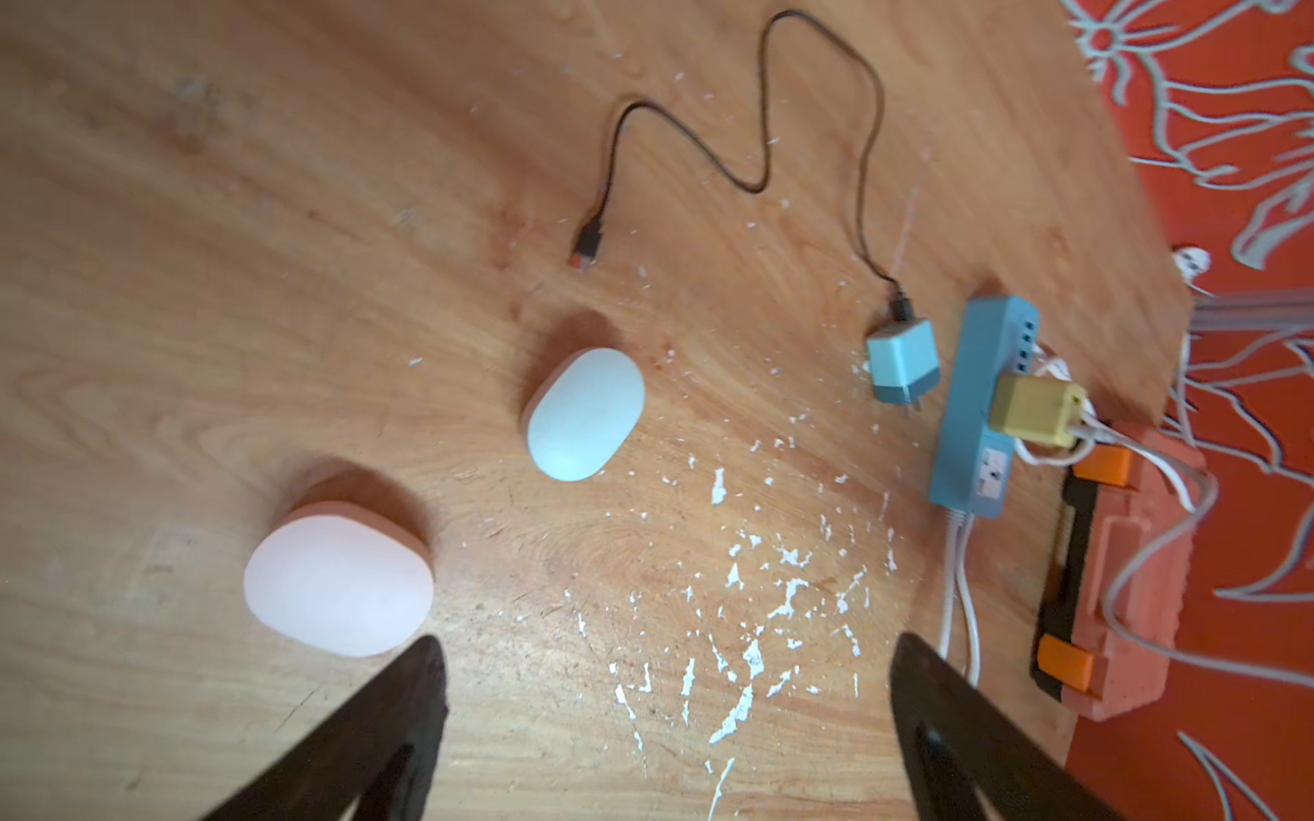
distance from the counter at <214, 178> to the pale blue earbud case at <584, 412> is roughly 146 millimeters
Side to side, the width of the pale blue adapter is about 45 millimeters.
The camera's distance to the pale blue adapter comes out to 298 millimeters.
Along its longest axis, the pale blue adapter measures 73 millimeters.
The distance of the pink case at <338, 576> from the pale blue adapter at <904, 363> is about 313 millimeters.
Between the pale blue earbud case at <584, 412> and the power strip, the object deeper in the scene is the power strip.
